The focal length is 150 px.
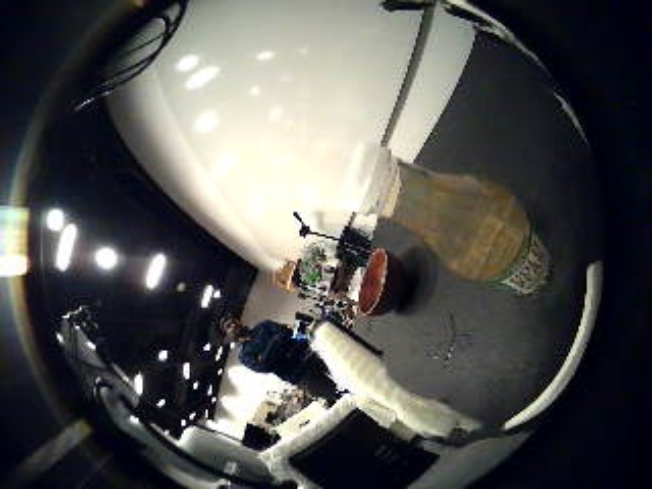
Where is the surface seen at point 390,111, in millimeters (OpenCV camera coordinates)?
(235, -470, 435)

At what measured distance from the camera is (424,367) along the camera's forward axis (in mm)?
195

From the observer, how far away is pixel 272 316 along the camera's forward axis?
6605 mm

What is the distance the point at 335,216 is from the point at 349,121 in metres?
0.761

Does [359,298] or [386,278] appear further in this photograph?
[359,298]

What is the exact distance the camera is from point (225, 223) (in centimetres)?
246.0

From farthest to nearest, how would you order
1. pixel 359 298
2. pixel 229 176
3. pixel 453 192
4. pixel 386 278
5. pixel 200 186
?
pixel 200 186
pixel 229 176
pixel 359 298
pixel 386 278
pixel 453 192

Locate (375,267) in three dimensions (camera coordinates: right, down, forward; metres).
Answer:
(0.163, 0.088, 0.486)

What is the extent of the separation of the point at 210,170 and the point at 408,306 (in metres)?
1.641

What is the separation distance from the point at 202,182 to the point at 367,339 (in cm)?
199.0

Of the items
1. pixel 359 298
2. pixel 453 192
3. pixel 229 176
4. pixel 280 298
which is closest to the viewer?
pixel 453 192

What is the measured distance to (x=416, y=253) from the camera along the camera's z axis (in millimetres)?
390

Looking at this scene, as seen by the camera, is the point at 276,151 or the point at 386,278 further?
the point at 276,151

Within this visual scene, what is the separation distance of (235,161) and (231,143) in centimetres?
17.1

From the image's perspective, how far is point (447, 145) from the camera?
1.057 feet

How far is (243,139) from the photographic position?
739 mm

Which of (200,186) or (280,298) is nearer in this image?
(200,186)

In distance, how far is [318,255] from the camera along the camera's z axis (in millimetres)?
1719

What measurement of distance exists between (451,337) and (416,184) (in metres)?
0.261

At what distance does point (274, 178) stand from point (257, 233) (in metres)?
1.509

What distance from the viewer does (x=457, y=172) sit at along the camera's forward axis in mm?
273

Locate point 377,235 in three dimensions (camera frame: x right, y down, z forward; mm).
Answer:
(292, -30, 843)

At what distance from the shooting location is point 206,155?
3.063 ft
